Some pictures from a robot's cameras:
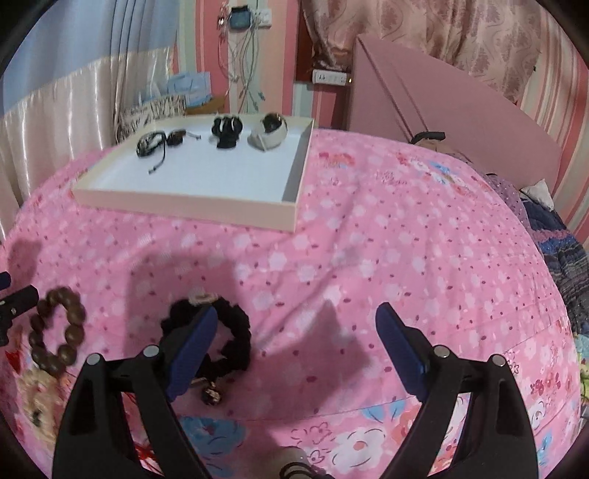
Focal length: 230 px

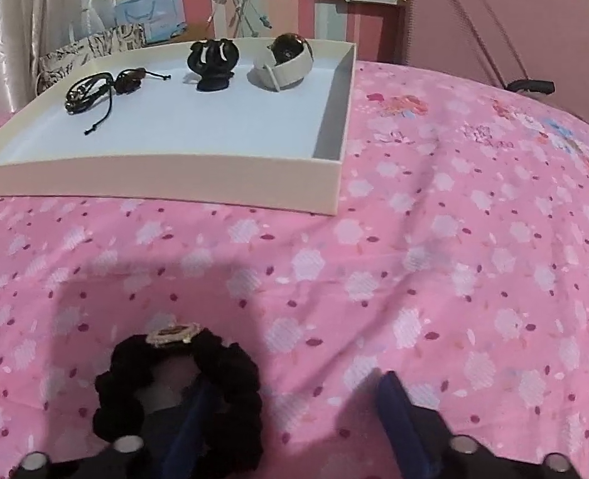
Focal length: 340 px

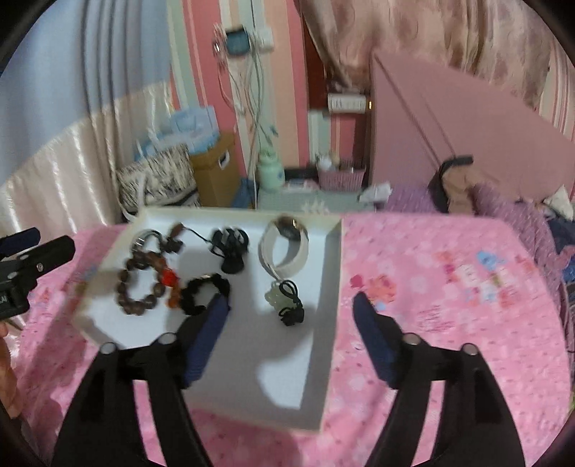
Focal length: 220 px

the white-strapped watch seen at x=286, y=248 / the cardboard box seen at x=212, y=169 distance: 53.9 centimeters
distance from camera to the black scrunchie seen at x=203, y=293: 24.5 centimeters
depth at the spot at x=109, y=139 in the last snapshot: 41.4 centimeters
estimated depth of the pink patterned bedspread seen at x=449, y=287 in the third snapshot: 20.8 centimeters
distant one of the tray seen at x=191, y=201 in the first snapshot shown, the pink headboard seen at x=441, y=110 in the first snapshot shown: The pink headboard
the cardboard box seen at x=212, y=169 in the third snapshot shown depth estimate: 69.8 centimeters
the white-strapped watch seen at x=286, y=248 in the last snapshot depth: 28.6 centimeters
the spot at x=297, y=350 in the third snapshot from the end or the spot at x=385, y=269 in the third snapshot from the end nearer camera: The spot at x=297, y=350 in the third snapshot from the end
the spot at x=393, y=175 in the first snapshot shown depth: 28.0 centimeters
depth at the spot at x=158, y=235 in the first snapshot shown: 19.5 centimeters
